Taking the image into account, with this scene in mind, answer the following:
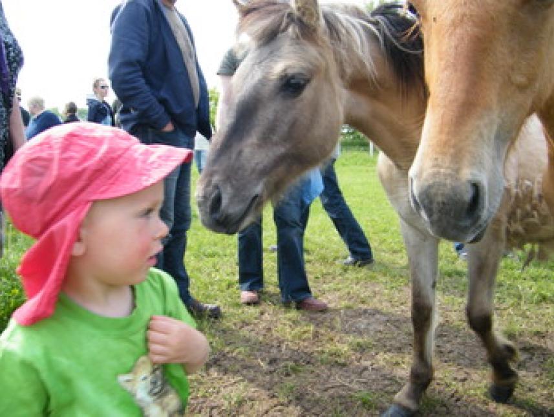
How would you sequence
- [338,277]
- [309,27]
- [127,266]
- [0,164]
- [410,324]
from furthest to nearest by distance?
[338,277]
[410,324]
[309,27]
[0,164]
[127,266]

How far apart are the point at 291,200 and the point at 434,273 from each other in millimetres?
1446

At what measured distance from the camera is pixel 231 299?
4.32 meters

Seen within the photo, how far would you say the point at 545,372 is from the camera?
307cm

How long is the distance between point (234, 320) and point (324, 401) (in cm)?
125

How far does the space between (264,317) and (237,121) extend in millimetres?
1920

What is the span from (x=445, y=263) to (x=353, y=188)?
25.5ft

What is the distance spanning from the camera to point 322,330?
3719mm

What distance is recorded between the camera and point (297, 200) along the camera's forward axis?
4.12 m

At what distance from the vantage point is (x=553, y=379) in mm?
2975

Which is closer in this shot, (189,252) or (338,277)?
(338,277)

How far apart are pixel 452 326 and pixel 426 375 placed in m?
1.14

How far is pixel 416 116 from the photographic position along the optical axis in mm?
2609

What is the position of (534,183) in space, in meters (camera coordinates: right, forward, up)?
(1.44, 2.86, 0.14)

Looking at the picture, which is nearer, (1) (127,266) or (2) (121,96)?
(1) (127,266)

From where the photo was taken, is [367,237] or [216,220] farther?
[367,237]

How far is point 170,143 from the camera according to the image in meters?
3.39

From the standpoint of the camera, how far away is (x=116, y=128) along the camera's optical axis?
51.6 inches

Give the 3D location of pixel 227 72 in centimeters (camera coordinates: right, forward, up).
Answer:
(-34, 347, 92)

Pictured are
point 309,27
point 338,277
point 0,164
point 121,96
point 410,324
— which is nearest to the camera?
point 0,164

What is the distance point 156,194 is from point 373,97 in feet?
5.48

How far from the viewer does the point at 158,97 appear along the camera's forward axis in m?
3.32

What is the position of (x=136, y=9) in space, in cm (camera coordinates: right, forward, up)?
(-88, 319, 124)
